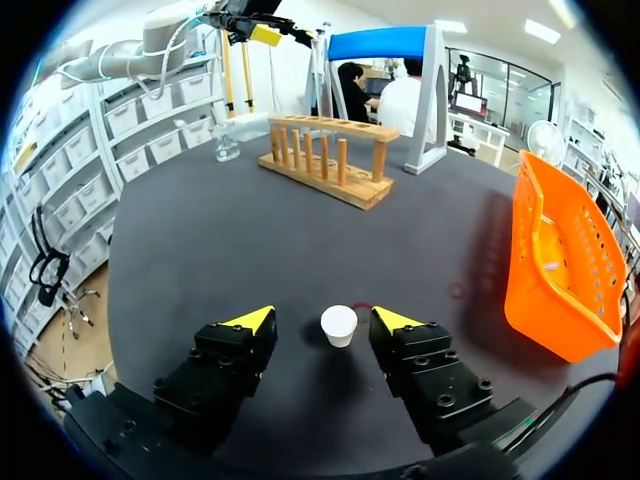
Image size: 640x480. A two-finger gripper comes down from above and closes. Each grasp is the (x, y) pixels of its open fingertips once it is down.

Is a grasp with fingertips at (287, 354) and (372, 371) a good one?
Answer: No

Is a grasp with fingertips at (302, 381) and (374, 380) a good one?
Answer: No

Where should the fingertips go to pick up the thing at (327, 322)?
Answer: [[307, 331], [372, 331]]

